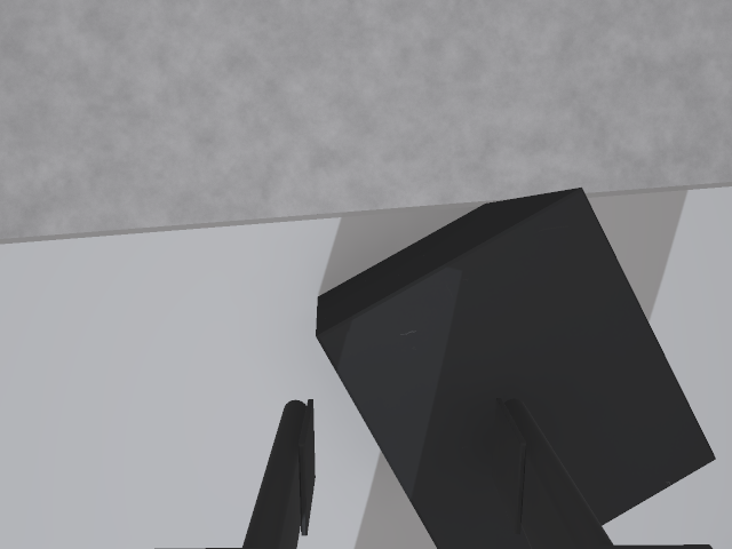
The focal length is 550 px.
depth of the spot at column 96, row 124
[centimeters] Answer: 109.7 cm.
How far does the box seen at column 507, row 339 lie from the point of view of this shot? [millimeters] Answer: 137 mm.
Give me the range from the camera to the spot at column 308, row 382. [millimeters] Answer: 217 mm.
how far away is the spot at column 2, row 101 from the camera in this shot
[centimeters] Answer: 108.0 cm.
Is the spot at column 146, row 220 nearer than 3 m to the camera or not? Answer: Yes.
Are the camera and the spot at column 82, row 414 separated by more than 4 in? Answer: Yes.
